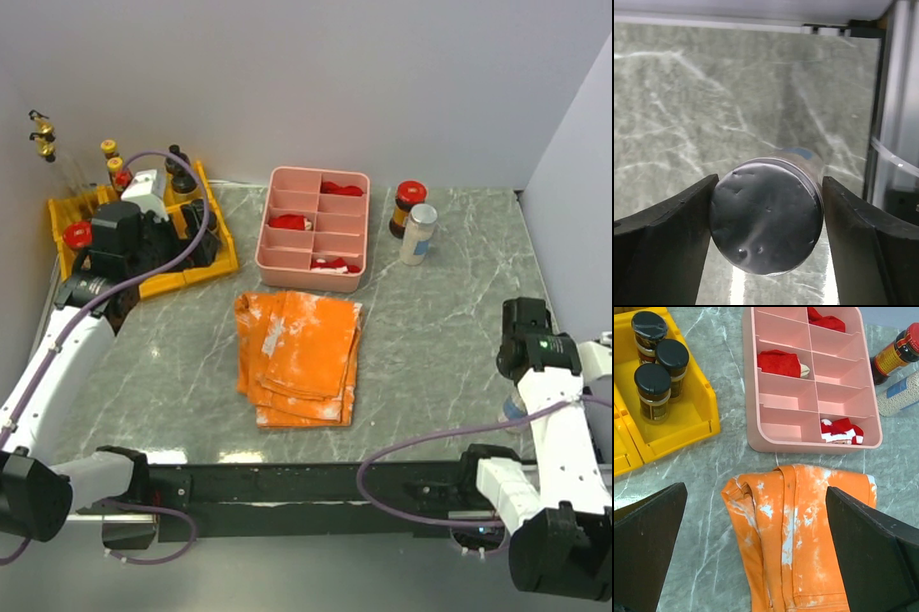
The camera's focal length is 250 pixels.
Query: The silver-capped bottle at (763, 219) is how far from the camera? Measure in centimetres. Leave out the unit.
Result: 11.7
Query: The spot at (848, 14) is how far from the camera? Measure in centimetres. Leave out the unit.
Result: 27.5
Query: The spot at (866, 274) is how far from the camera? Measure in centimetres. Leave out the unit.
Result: 7.1
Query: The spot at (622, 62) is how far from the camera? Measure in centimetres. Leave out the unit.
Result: 28.5
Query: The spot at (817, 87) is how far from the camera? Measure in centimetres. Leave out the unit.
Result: 26.1
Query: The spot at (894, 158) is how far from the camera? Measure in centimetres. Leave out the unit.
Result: 25.3
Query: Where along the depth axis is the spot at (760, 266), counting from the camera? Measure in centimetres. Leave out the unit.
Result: 11.8
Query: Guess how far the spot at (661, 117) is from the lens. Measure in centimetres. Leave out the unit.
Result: 28.3
